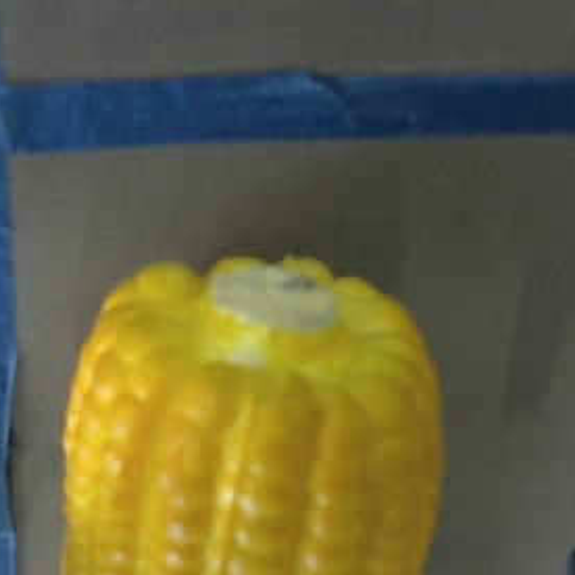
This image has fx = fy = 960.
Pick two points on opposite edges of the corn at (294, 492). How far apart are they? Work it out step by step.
True span ~ 4.9 cm
Endpoints: (65, 492), (438, 492)
Span in the image = 438 - 65 = 373 px
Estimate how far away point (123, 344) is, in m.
0.123
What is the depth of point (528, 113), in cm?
14.8
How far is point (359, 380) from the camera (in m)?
0.118
